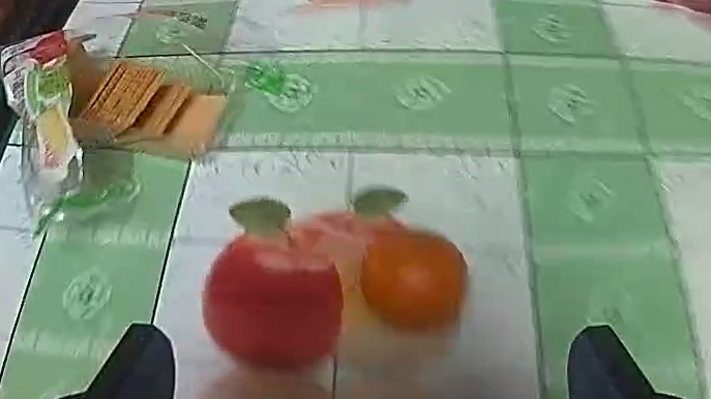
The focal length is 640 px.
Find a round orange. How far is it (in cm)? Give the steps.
Location: (415, 278)
Opposite edges: (360, 279), (467, 279)
Size in the image = 467 - 360 = 107 px
Physical size ≈ 3.6 cm
Depth = focal length * physical size / size in the image = 640 * 3.6 / 107 = 21.5 cm
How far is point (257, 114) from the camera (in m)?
0.275
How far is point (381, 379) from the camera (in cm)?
19.9
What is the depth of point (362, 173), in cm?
25.2
